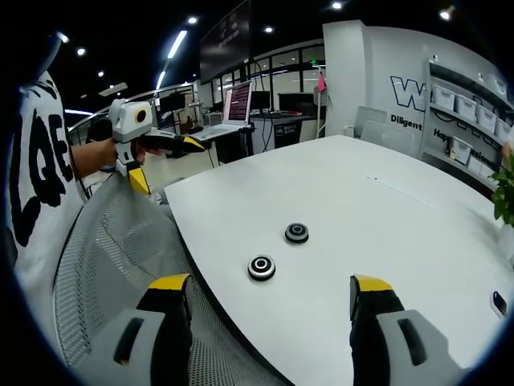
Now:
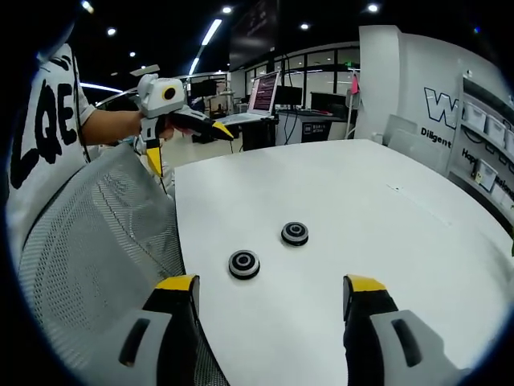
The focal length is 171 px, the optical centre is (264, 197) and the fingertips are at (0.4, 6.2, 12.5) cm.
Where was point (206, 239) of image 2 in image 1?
[217, 250]
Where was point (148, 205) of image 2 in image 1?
[145, 226]
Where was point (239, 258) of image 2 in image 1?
[257, 262]
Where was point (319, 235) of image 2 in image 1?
[317, 231]
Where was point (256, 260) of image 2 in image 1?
[272, 263]
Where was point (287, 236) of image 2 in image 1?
[290, 235]
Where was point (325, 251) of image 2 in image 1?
[325, 244]
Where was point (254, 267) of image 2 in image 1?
[270, 269]
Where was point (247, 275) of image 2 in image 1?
[265, 277]
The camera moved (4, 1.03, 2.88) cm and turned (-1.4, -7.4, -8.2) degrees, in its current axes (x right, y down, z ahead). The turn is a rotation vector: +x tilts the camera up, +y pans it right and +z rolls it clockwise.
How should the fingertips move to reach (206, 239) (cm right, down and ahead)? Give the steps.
Same point in image 1: (217, 250)
Lens distortion: small
With the camera's turn undone = (217, 250) rotated by (1.4, 7.4, 8.2) degrees = (234, 239)
Shift in x = 234 - 206 = 28 px
Pixels from centre = 234 - 264 = -30 px
Depth = (focal length * move right - pixels from centre * move ahead) / shift = (171 * 4 - (-30) * 2.88) / 28 = (684 - (-86.4)) / 28 = 770.4 / 28 = 27.5 cm
Right of the camera: about -10.1 cm
Down from the camera: about 7.1 cm
From the fingertips = (right, down, depth) - fingertips = (-10.1, 7.1, 27.5) - (0.4, 6.2, 12.5) = (-10.5, 0.9, 15.0) cm
Would the fingertips close on that exact spot? no
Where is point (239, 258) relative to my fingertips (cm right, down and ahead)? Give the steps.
Same point in image 1: (257, 262)
Lens distortion: small
With the camera's turn undone = (257, 262) rotated by (1.4, 7.4, 8.2) degrees = (270, 257)
Shift in x = 270 - 239 = 31 px
Pixels from centre = 270 - 264 = 6 px
Depth = (focal length * move right - pixels from centre * move ahead) / shift = (171 * 4 - 6 * 2.88) / 31 = (684 - 17.28) / 31 = 666.72 / 31 = 21.5 cm
Right of the camera: about -3.3 cm
Down from the camera: about 8.0 cm
From the fingertips = (right, down, depth) - fingertips = (-3.3, 8.0, 21.5) - (0.4, 6.2, 12.5) = (-3.7, 1.8, 9.0) cm
Would the fingertips close on that exact spot? no
